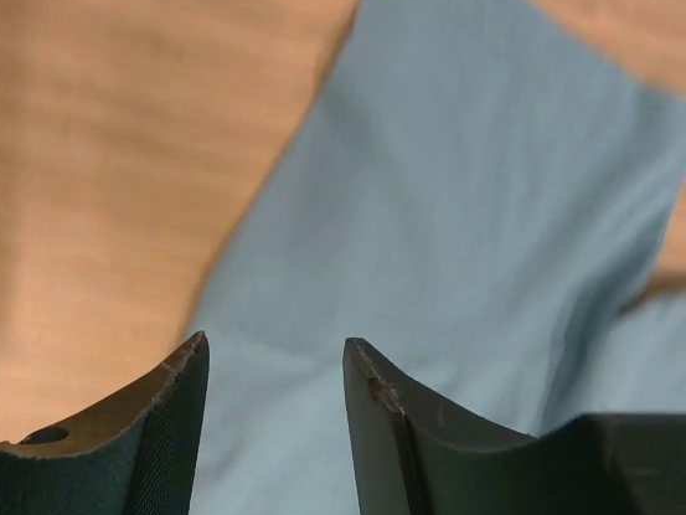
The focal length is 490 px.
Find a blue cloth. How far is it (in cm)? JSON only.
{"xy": [460, 212], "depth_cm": 24.0}
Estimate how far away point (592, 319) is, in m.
0.262
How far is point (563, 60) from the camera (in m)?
0.230
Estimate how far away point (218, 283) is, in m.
0.233
